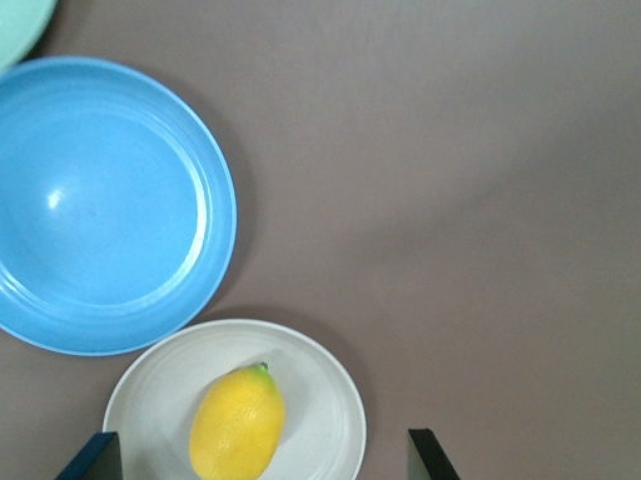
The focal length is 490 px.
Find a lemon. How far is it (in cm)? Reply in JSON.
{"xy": [239, 416], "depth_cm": 31.3}
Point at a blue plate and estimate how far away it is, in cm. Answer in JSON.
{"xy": [82, 196], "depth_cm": 32.3}
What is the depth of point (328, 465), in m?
0.38
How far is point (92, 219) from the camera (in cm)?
32.7
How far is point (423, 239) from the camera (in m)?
0.37
